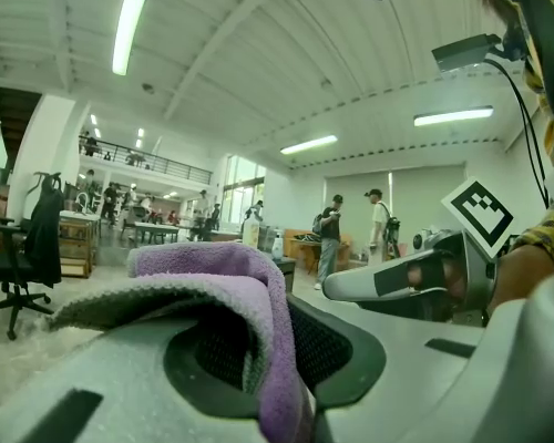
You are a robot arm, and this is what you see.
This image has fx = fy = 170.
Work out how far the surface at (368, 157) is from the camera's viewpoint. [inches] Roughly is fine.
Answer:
Around 151 inches.
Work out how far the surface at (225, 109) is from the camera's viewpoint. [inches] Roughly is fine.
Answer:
Around 99 inches.
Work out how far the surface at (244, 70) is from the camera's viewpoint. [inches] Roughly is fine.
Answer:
Around 66 inches.
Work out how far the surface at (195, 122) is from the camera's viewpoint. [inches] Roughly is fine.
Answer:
Around 112 inches.
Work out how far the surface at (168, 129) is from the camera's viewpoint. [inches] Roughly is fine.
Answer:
Around 101 inches.
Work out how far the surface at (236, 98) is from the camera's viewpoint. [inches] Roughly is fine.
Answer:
Around 88 inches.
